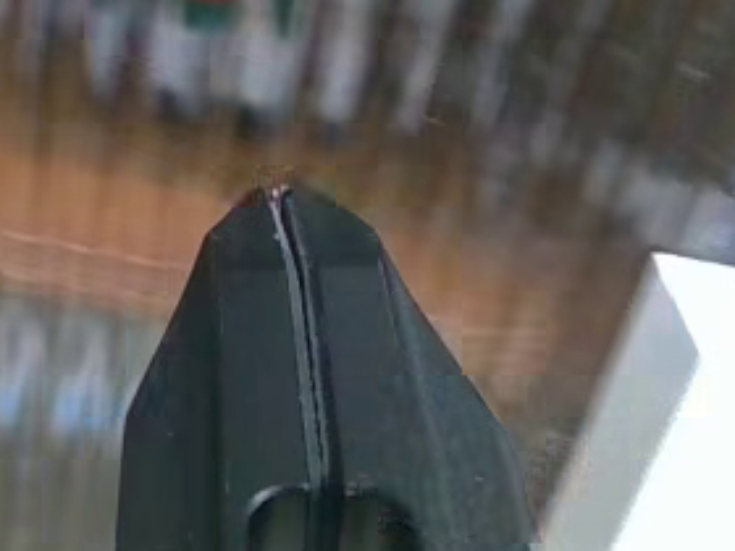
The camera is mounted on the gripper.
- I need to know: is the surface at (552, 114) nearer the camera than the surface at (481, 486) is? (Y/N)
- N
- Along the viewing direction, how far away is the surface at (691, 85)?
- I'd estimate 144 mm.
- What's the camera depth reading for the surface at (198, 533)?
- I'd say 69 mm.
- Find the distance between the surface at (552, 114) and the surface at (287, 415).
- It comes to 85 mm.
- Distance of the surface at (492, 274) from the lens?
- I'd say 162 mm.
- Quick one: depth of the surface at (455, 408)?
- Close to 80 mm.
